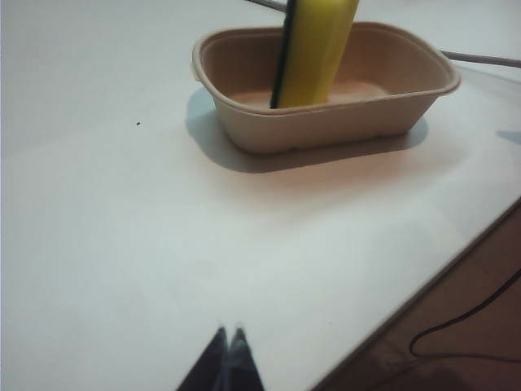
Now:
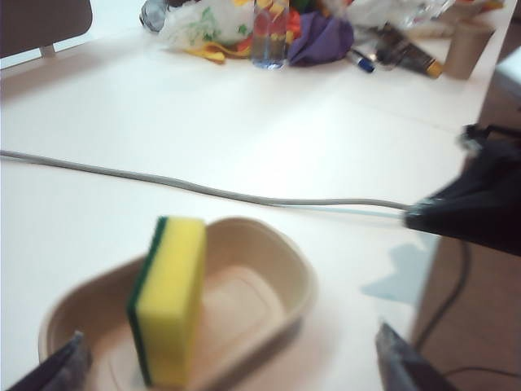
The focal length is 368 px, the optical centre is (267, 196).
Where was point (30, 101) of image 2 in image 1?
out of view
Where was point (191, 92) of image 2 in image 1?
out of view
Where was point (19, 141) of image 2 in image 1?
out of view
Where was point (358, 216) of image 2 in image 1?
[507, 83]
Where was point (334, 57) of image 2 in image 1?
out of view
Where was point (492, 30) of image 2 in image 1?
out of view
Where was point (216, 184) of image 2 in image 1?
hidden
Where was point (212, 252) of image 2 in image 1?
[347, 57]
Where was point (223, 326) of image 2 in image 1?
hidden
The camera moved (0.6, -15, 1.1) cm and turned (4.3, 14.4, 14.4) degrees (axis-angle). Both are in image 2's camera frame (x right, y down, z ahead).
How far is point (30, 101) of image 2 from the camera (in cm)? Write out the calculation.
In image 1: out of view, so can't triangulate
Depth ≈ 54.3 cm
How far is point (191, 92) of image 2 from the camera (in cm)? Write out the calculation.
In image 1: out of view, so can't triangulate
Depth ≈ 60.9 cm
